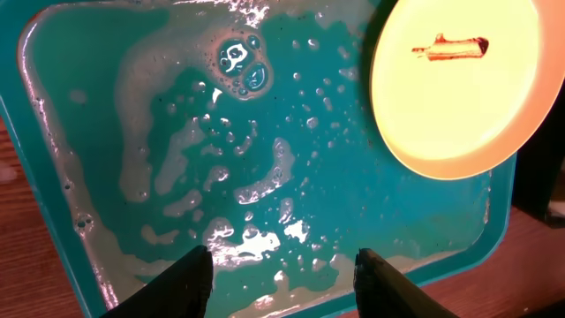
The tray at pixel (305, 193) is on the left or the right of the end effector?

right

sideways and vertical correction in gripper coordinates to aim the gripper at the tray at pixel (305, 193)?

right: 1.9 centimeters and down: 6.4 centimeters

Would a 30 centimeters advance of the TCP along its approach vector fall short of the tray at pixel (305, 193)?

no

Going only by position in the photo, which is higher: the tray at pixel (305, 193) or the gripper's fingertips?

the tray at pixel (305, 193)

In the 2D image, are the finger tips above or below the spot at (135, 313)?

above

